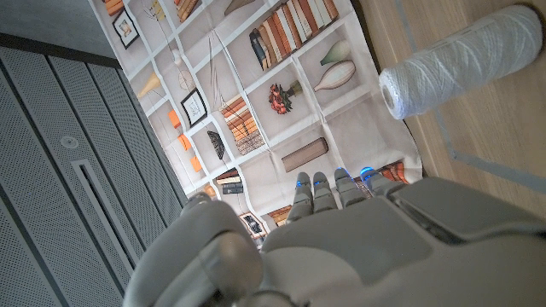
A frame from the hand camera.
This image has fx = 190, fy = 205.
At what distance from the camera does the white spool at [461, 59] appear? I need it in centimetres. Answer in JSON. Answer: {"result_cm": 15.5}
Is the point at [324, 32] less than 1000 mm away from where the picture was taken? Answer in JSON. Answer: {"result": true}
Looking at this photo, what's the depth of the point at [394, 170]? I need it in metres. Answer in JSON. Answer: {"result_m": 0.540}
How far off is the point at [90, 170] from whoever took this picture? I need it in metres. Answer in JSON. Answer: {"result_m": 1.143}
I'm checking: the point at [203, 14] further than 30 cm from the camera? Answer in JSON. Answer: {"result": true}
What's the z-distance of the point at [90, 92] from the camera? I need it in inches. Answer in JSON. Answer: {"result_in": 50.5}
